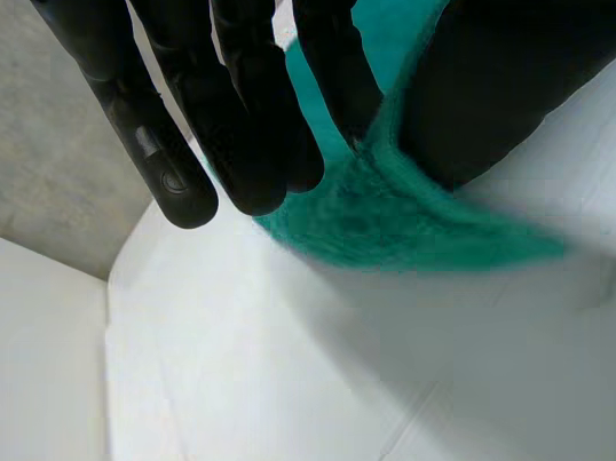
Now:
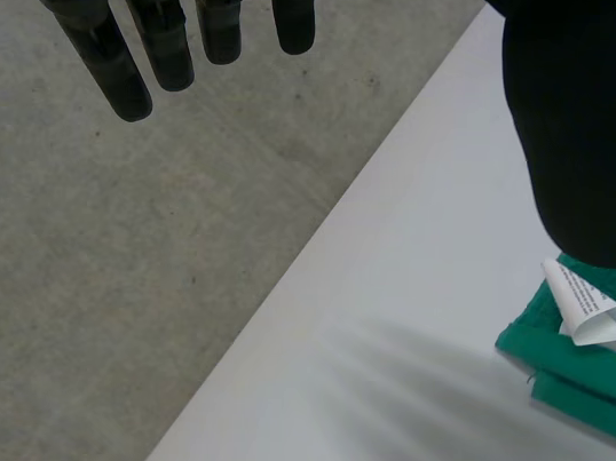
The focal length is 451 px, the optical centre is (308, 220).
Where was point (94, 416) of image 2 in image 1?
[95, 159]
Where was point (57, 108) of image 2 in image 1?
out of view
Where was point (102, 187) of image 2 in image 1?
out of view
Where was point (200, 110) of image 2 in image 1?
out of view
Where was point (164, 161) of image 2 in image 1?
out of view
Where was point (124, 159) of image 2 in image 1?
out of view
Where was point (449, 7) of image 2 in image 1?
out of view
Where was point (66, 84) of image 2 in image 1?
out of view
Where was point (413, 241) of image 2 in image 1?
out of view
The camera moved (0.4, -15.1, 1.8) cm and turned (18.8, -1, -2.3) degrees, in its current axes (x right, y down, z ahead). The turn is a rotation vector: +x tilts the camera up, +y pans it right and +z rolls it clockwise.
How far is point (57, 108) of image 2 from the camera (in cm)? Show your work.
Match in image 1: out of view, so can't triangulate
Estimated depth ≈ 55.7 cm
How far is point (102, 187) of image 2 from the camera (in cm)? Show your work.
Match in image 1: out of view, so can't triangulate
Estimated depth ≈ 57.8 cm
